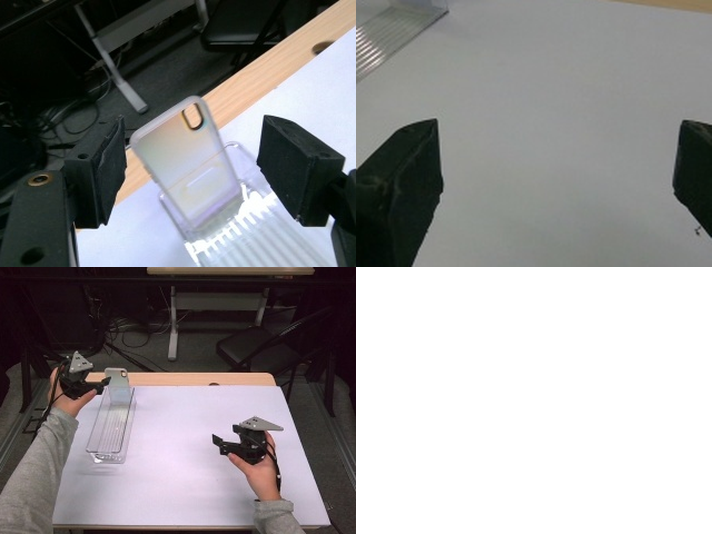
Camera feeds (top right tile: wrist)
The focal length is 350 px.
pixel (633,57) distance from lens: 0.31 m.
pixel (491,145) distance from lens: 0.27 m.
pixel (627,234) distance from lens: 0.21 m.
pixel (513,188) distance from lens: 0.24 m.
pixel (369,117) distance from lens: 0.31 m.
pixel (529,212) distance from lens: 0.22 m.
